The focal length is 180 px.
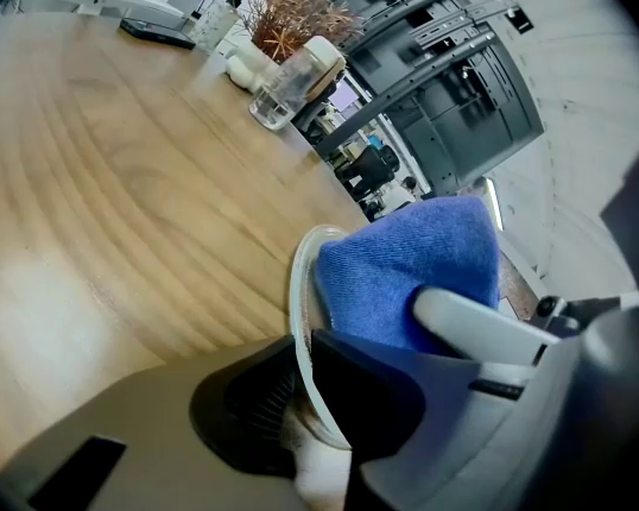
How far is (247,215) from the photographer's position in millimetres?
135

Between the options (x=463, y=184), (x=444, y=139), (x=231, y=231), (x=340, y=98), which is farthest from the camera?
(x=340, y=98)

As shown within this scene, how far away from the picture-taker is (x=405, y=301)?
0.368 ft

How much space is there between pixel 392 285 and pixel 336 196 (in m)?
0.289

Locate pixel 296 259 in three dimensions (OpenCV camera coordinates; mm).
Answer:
(-20, 4, 153)

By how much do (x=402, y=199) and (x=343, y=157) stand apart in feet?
3.982

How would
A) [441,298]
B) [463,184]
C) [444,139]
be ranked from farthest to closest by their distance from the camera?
[463,184] > [444,139] > [441,298]

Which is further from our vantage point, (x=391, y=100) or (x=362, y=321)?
(x=391, y=100)

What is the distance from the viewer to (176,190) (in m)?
0.091

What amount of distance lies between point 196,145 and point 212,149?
1.6 centimetres

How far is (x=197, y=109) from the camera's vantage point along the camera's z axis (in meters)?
0.134

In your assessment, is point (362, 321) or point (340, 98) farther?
point (340, 98)

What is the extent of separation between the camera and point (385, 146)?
2013 millimetres

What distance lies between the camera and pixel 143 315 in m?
0.055

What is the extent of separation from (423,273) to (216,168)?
0.178 metres

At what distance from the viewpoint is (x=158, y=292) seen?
0.065 meters

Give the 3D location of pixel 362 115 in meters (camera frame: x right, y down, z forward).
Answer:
(0.145, -0.437, 0.472)

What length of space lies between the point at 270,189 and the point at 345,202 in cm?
24.8

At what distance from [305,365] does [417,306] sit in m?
0.081

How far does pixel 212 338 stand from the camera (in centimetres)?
7.7

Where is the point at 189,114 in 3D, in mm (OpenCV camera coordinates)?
(-127, -141, 122)

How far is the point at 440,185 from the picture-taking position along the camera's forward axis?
0.622 m

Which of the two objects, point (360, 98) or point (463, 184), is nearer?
point (463, 184)
